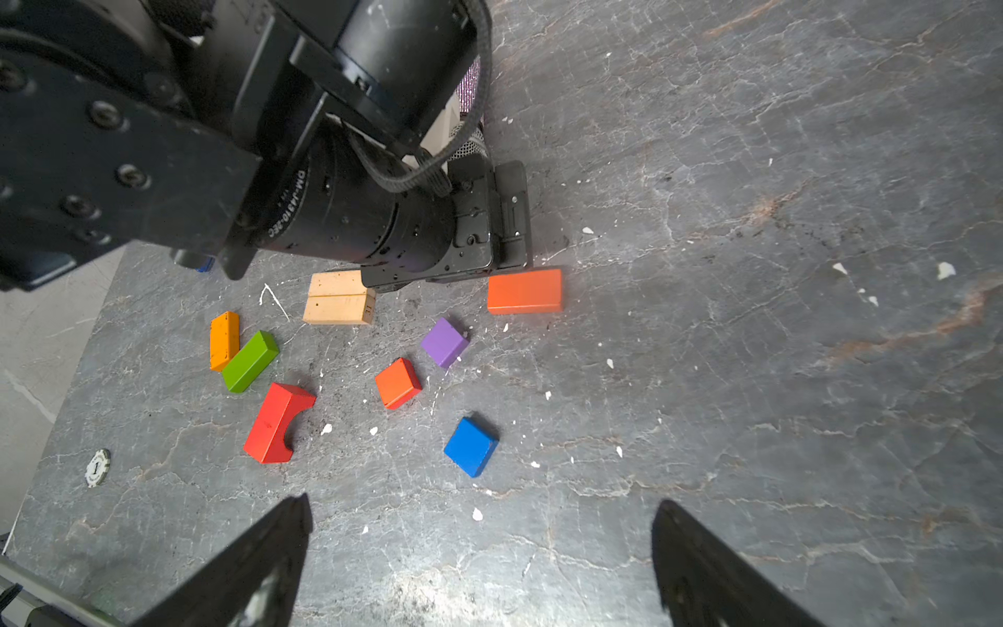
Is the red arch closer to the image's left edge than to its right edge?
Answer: yes
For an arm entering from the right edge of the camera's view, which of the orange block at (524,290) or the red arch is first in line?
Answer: the orange block
